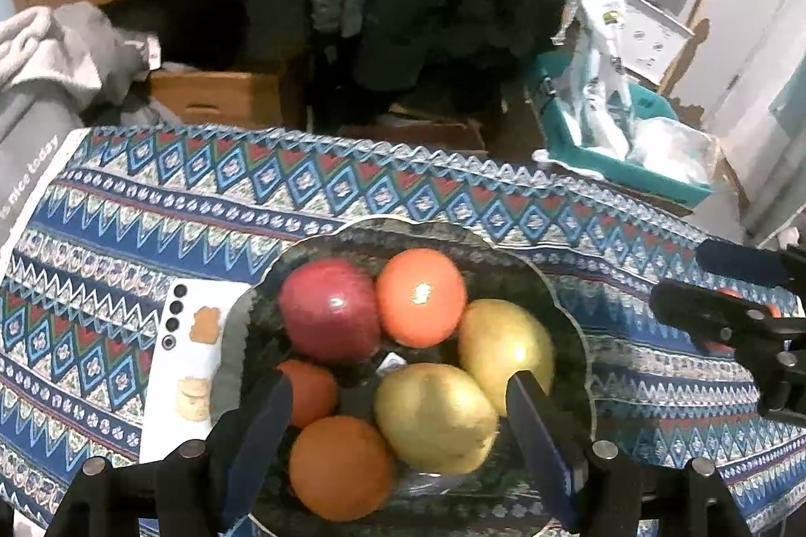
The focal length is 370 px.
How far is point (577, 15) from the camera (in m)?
0.361
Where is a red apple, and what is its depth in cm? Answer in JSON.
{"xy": [327, 299], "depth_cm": 21.1}
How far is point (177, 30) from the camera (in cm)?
58.8
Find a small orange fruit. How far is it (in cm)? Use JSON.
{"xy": [340, 462], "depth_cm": 17.6}
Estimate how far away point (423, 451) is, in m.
0.183
